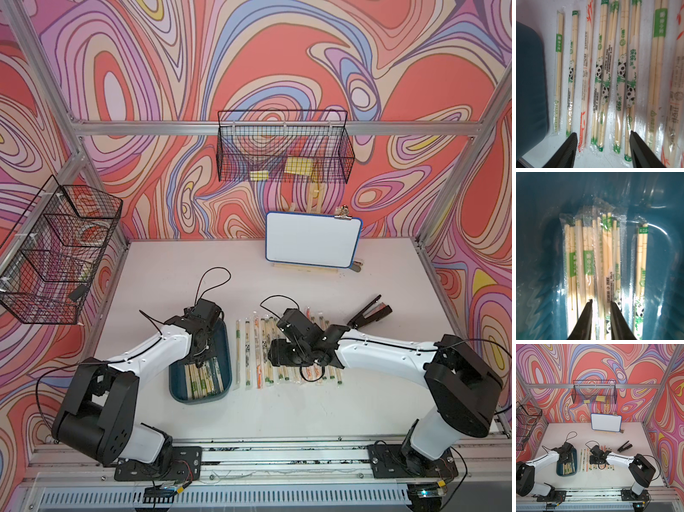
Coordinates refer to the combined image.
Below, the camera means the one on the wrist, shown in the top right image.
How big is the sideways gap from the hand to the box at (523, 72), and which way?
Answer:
left: 12.8 centimeters
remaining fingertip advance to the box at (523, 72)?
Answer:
7.3 centimeters
